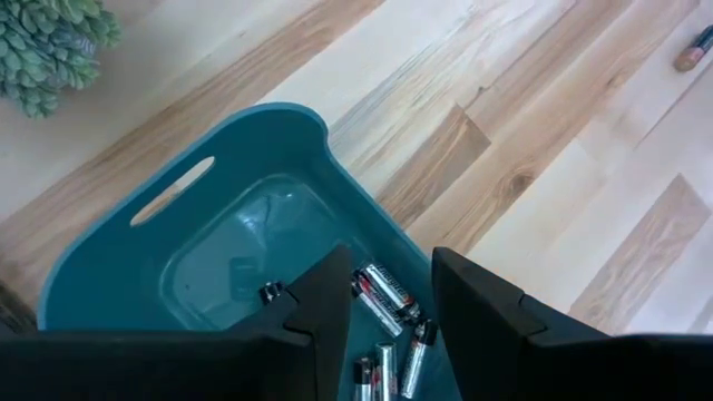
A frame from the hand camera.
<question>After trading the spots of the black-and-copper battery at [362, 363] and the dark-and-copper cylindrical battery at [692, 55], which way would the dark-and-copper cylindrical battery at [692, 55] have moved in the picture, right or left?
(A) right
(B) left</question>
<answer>(B)</answer>
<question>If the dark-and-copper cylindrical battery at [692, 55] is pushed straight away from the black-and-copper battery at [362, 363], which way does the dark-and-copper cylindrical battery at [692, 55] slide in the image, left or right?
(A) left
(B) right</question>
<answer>(B)</answer>
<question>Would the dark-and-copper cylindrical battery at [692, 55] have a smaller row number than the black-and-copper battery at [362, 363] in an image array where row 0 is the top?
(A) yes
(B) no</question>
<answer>(A)</answer>
